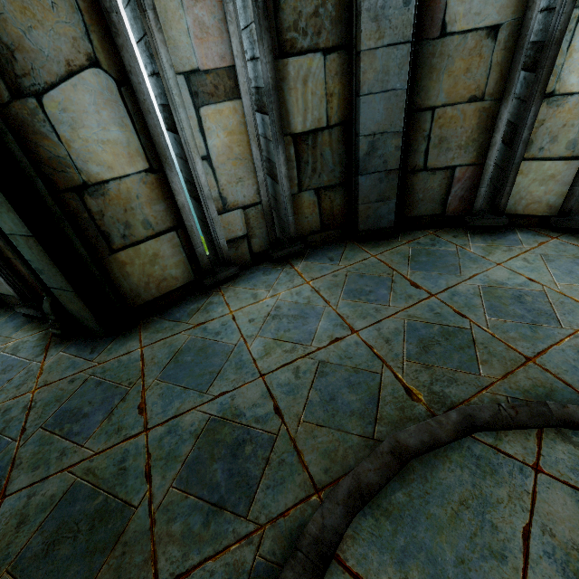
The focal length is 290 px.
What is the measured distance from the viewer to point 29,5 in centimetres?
186

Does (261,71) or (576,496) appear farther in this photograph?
(261,71)

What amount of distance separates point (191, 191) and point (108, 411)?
2.33 metres

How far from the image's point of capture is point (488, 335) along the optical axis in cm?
246

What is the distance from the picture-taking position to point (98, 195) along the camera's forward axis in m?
2.50

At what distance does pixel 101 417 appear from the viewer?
2.32 meters

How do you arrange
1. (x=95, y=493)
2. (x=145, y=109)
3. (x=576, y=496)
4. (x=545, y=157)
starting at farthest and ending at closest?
(x=545, y=157) → (x=145, y=109) → (x=95, y=493) → (x=576, y=496)

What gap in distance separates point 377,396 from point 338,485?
2.21 ft

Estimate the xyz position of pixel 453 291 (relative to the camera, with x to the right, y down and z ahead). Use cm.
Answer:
(166, 2, 293)

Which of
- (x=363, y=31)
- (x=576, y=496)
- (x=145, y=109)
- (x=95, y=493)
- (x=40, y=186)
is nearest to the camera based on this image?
(x=576, y=496)

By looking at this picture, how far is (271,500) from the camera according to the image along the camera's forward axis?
1.72 m

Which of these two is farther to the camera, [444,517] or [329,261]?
[329,261]

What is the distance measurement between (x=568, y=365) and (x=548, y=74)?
8.97 ft

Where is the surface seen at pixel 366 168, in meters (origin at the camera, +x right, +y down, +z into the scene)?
(0.89, -1.39, 3.33)

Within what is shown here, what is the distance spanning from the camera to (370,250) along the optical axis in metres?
3.74

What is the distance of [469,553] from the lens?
1.44m

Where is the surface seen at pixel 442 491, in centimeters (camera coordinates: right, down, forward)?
(87, 115, 165)

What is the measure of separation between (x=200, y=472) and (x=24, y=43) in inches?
120

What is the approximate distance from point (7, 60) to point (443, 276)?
13.0 ft

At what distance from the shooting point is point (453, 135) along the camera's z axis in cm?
325

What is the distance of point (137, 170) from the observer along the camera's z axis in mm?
2607

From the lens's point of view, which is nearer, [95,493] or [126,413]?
[95,493]

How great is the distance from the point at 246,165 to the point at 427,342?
2.50 meters
